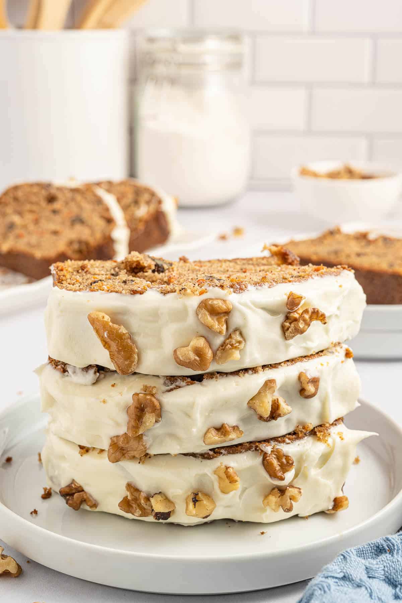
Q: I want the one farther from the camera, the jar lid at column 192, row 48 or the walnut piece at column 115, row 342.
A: jar lid
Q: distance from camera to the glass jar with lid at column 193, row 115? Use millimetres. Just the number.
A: 974
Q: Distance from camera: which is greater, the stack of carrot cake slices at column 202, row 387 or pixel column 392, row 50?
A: pixel column 392, row 50
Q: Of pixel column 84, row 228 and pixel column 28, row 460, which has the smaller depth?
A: pixel column 28, row 460
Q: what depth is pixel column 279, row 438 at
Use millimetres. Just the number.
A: 424
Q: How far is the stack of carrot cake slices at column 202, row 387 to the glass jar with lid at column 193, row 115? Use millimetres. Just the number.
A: 596
